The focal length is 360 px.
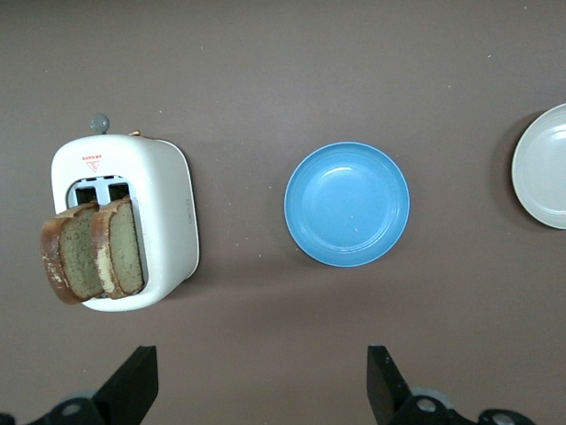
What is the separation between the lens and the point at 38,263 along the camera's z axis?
2.018 ft

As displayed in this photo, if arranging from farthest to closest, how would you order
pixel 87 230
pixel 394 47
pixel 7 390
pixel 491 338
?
pixel 7 390
pixel 491 338
pixel 394 47
pixel 87 230

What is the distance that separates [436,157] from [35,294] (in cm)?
72.4

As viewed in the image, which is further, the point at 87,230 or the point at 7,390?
the point at 7,390

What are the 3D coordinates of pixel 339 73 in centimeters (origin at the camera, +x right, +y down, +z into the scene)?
(9.0, -22.1, 56.6)

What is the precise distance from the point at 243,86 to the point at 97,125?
231mm

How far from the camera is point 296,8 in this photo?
21.96 inches

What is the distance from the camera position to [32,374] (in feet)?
2.091

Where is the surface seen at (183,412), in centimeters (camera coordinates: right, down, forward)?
(-18.0, 36.2, 63.5)

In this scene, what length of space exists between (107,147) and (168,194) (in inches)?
3.67

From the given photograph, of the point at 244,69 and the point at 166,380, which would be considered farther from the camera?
the point at 166,380

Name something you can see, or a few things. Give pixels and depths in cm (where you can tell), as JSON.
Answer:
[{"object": "blue plate", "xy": [346, 204], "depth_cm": 57.9}, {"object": "slices", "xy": [86, 248]}]

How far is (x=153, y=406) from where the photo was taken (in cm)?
63.6

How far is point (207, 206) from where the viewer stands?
59.4 centimetres

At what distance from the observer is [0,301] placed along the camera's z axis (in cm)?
62.4

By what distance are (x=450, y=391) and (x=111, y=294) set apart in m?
0.579

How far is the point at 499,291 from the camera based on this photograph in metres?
0.592

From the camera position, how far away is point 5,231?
61.1 centimetres
